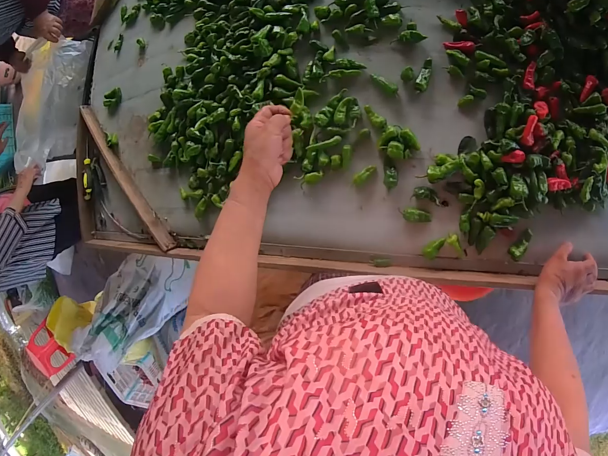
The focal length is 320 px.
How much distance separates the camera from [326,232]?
0.585m

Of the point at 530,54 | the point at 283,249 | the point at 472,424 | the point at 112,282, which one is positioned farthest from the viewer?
the point at 112,282

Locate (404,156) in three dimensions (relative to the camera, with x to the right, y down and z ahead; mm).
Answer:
(165, -122, 499)

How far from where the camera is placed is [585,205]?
39.0 centimetres

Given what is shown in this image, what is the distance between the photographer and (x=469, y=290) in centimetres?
96.4

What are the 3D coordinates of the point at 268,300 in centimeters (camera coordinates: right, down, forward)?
(-13.9, 27.6, 119.3)

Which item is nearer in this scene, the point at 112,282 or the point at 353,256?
the point at 353,256

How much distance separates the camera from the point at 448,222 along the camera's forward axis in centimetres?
50.0

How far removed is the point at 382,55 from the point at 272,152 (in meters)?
0.274

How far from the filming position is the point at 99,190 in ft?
2.690

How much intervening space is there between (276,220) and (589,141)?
0.617 metres

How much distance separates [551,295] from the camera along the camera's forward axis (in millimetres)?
377

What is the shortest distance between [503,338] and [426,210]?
4.254 ft

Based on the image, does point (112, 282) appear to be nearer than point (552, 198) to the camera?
No

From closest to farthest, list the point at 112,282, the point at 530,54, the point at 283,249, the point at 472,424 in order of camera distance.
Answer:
the point at 472,424 → the point at 530,54 → the point at 283,249 → the point at 112,282

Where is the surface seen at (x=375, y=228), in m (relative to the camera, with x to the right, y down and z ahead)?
(0.127, 0.000, 0.549)

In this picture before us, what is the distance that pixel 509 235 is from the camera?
0.462 metres

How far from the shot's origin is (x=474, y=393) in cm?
18.8

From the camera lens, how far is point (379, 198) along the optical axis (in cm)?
53.6

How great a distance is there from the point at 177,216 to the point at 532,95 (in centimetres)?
76.4

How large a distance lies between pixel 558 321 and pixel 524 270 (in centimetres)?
13.8

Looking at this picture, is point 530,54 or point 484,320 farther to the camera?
point 484,320

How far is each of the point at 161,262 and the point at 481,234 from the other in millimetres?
1133
